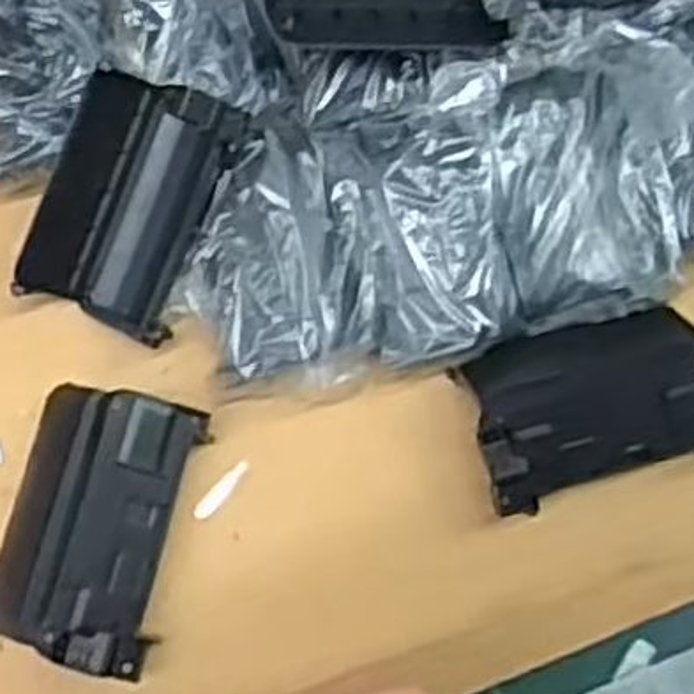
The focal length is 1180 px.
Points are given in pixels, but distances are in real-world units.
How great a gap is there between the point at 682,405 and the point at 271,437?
0.115 meters

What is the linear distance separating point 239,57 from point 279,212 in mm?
48

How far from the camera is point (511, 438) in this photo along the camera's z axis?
336 millimetres

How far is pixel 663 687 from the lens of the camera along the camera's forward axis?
35.7 centimetres

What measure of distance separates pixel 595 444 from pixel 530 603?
4.9 centimetres

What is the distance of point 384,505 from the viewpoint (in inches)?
13.59

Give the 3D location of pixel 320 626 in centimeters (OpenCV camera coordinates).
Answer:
(-0.8, 7.7, 34.1)

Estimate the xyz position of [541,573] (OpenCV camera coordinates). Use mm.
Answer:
(54, 62, 349)

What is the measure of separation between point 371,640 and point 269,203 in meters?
0.124

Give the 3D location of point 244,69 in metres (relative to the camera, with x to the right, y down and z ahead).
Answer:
(-0.030, -0.080, 0.336)

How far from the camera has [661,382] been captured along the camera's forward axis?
0.342 meters

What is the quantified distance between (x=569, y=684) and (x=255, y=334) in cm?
13.3

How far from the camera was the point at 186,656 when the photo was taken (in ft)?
1.093

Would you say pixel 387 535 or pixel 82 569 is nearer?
pixel 82 569

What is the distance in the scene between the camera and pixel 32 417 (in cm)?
33.3

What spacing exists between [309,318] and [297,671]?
9.7cm

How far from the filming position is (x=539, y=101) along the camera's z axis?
342 mm

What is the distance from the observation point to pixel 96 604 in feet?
1.027

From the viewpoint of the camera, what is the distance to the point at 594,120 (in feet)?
1.146
